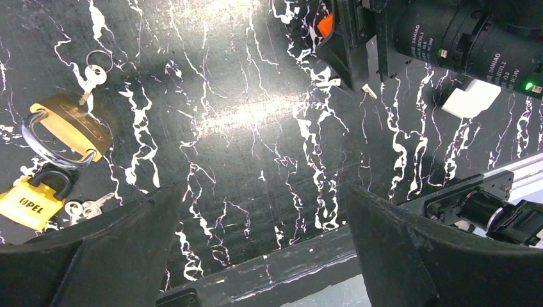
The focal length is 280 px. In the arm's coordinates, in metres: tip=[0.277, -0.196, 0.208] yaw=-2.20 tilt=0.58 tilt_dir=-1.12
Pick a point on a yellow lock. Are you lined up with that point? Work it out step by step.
Yellow lock: pixel (25, 204)
Going straight down, the gripper lands at: (214, 112)
Gap right in the picture ≈ -0.195 m
Gap up in the picture ≈ -0.075 m
Picture right, in the arm's axes = (cos(yaw), sin(yaw)) = (cos(-2.20), sin(-2.20)) = (-0.589, -0.808)
Picture up, in the arm's axes = (-sin(yaw), cos(yaw)) = (0.808, -0.589)
Move = gap right × picture right + gap up × picture up = -0.195 × (-0.589, -0.808) + (-0.075) × (0.808, -0.589) = (0.054, 0.202) m
New position = tip + move = (0.277, -0.196) + (0.054, 0.202) = (0.331, 0.006) m
Length of the move = √(0.054² + 0.202²) = 0.209 m
Lined up (within 0.02 m)? 0.209 ≥ 0.02, so no
